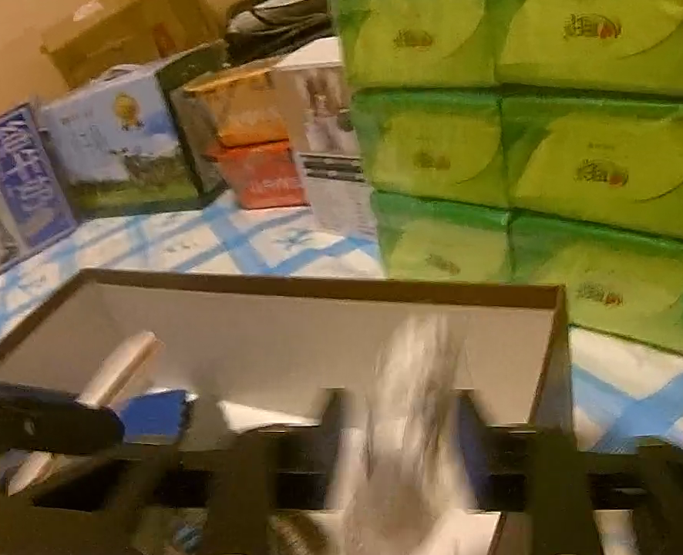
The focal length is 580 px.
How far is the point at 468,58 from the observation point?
339mm

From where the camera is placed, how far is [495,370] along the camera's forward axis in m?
0.266

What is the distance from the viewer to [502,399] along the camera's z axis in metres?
0.271

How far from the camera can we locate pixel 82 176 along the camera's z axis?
0.837m

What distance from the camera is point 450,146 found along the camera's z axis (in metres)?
0.382

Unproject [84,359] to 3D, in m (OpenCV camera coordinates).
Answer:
(-0.195, 0.062, 0.401)

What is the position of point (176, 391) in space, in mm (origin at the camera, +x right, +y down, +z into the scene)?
(-121, 82, 402)

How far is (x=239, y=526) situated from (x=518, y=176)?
1.066 feet

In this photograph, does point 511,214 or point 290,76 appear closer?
point 511,214

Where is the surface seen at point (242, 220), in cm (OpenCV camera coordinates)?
(-12.1, -6.8, 69.5)

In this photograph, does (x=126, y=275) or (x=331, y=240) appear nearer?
(x=126, y=275)

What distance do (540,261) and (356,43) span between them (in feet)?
0.671

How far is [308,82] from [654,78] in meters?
0.315

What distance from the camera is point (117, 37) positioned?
49.69 inches

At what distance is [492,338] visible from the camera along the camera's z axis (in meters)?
0.258

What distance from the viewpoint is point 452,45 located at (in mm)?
343

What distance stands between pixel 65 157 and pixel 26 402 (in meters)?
0.790

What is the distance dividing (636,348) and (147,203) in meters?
0.683

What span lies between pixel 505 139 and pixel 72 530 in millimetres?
337

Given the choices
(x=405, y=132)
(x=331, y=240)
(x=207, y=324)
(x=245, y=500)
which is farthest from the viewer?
(x=331, y=240)

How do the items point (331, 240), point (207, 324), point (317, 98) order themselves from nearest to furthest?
1. point (207, 324)
2. point (317, 98)
3. point (331, 240)

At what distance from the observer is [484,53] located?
329mm

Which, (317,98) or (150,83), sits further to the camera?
(150,83)
